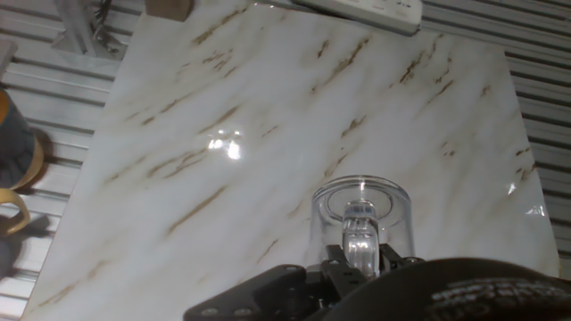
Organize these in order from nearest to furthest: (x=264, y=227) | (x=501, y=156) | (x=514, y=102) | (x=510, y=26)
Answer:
(x=264, y=227) → (x=501, y=156) → (x=514, y=102) → (x=510, y=26)

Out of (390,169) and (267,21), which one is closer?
(390,169)

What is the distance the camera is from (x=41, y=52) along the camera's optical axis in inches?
22.17

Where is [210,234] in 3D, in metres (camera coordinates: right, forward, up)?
(-0.093, 0.464, -0.083)

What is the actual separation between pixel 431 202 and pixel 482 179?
92 mm

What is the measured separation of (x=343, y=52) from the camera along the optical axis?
2.130ft

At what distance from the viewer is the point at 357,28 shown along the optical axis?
68.4cm

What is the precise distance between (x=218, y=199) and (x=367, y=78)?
30.6 cm

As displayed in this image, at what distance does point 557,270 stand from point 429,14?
46.9cm

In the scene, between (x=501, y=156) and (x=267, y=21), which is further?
(x=267, y=21)

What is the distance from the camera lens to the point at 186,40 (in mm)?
611

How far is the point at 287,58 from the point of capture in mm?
624

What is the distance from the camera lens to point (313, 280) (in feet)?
0.432

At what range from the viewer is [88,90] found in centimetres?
54.2

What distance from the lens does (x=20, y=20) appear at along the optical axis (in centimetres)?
58.6

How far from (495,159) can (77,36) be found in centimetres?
60.5

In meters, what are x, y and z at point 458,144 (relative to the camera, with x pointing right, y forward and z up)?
(0.242, 0.588, 0.026)
